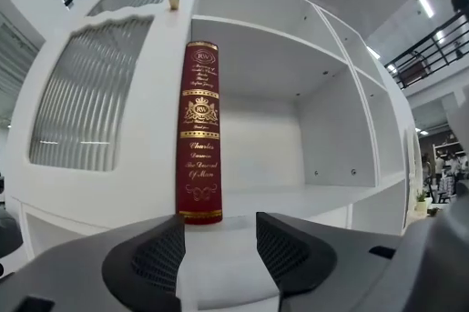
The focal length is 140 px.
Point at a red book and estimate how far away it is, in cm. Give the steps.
Pixel: (200, 130)
Opposite edges: (178, 132), (219, 132)
Apparent span = 219 - 178 = 41 px
Real span ~ 4.4 cm
Distance = focal length * real span / apparent span = 140 * 4.4 / 41 = 15.0 cm
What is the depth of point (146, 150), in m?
0.13
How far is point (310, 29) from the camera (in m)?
0.35
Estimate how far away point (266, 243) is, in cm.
7.7
